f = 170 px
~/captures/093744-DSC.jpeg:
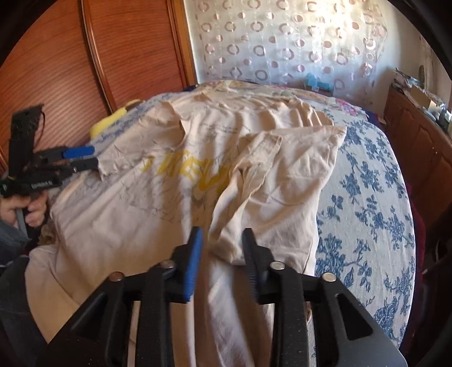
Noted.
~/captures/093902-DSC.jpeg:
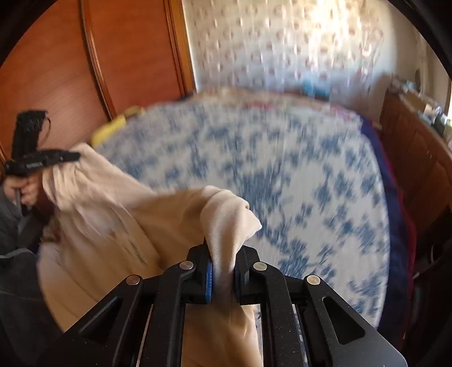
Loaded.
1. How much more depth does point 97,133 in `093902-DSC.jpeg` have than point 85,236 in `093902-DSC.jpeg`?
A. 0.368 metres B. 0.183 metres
A
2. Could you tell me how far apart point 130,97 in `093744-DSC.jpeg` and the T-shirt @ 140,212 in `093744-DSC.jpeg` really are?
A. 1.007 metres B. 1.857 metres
A
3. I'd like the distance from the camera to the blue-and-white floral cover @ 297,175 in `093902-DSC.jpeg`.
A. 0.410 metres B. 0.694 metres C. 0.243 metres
C
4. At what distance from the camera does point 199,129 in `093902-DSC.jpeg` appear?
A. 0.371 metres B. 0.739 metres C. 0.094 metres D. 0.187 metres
A
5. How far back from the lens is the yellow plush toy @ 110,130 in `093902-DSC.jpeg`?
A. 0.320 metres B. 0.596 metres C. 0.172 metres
B
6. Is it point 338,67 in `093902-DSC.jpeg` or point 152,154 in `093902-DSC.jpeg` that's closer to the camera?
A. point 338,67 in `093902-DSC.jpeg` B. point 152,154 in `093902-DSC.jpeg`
B
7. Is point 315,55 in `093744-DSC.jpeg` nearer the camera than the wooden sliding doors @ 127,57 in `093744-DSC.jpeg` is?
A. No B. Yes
A
